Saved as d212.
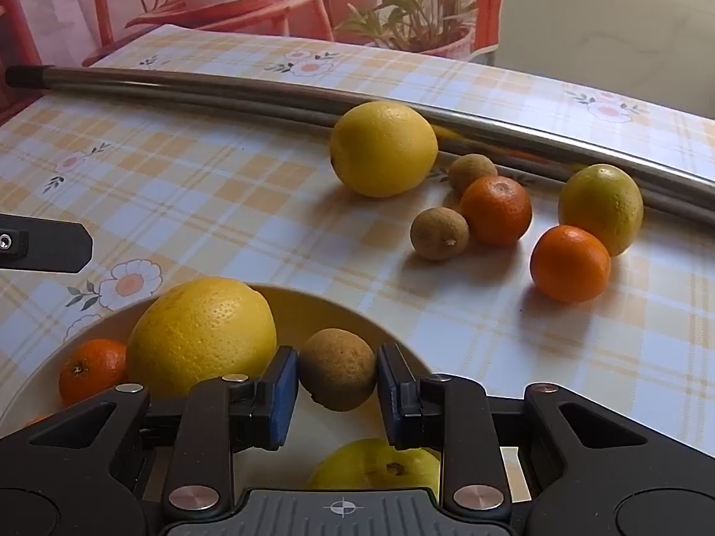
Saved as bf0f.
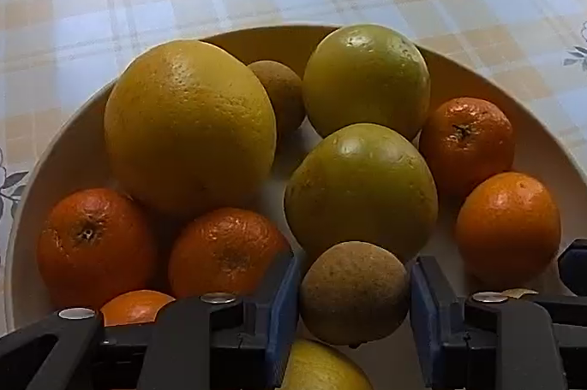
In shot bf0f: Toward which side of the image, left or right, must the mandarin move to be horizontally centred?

left

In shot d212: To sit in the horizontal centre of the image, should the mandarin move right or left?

right

